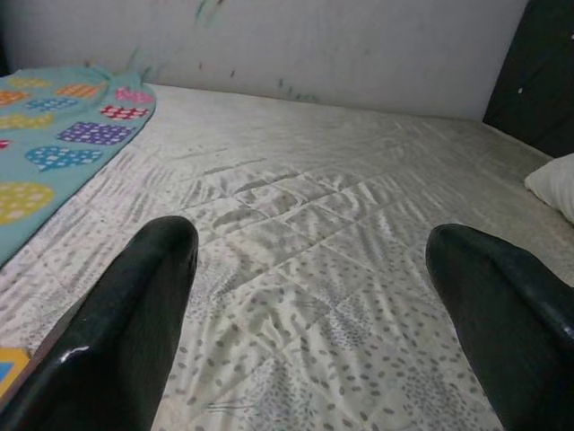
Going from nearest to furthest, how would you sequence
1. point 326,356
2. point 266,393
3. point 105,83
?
point 266,393
point 326,356
point 105,83

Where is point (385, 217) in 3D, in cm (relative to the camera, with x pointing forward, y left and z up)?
(65.2, -16.8, -0.3)

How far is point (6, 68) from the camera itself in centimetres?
131.5

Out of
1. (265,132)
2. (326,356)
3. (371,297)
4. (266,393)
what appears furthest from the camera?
(265,132)

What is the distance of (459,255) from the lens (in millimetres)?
88

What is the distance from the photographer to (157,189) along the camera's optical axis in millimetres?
632

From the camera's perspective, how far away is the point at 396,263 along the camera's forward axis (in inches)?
20.69

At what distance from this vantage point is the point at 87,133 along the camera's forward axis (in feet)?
2.673

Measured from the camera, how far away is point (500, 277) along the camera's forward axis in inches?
2.85

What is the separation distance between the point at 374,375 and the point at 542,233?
54.2cm

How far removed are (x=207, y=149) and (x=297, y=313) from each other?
0.536 metres

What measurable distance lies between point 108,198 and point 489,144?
47.63 inches

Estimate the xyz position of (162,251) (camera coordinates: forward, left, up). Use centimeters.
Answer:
(7.8, 2.8, -0.8)

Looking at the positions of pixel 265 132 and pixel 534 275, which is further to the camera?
pixel 265 132

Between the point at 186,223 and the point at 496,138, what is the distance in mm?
1502

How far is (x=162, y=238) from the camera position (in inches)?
3.30

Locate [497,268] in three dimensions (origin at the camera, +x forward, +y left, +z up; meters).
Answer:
(0.074, -0.042, -0.011)

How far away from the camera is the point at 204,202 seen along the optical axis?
611 mm

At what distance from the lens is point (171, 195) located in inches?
24.37

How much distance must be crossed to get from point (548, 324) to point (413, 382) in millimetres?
331

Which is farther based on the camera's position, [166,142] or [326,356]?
[166,142]

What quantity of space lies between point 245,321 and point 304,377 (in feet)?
0.295

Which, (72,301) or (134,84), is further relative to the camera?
(134,84)
